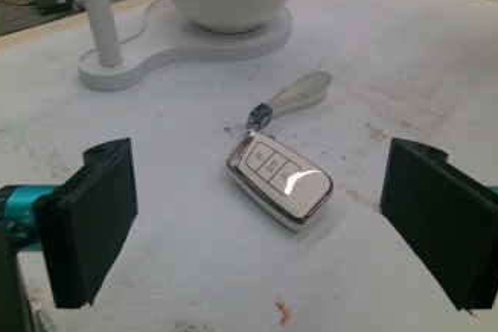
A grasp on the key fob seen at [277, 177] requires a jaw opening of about 4.0 cm.
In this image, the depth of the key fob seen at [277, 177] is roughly 20.1 cm.
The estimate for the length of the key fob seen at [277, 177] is 6.3 cm.
